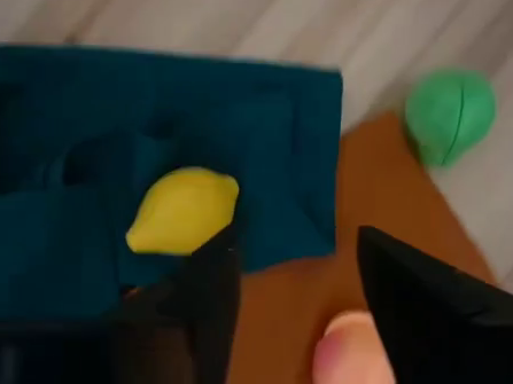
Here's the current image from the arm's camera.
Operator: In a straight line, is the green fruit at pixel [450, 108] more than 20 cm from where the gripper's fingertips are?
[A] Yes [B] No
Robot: [B] No
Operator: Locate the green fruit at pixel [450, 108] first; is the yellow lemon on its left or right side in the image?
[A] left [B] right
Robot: [A] left
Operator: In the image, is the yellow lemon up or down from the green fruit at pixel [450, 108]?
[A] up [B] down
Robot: [B] down
